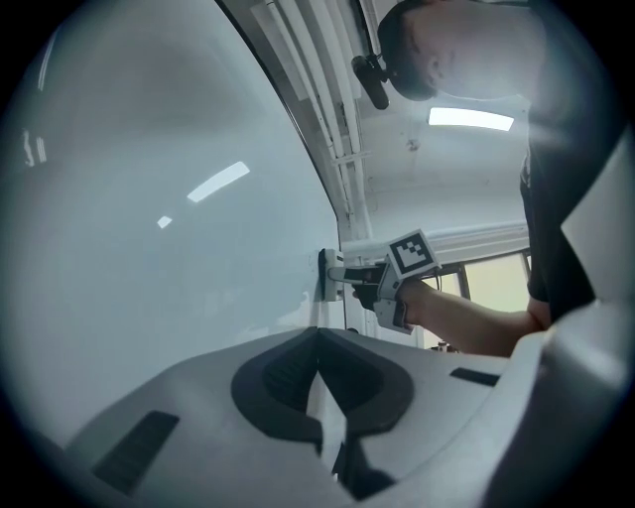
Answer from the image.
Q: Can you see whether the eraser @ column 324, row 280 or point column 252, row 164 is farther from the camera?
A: eraser @ column 324, row 280
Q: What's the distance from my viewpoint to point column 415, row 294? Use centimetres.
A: 20.1
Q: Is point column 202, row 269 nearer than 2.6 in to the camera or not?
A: Nope.
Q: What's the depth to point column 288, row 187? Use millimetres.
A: 233
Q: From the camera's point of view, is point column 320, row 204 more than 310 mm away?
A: Yep.
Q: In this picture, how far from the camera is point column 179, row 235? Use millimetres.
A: 73
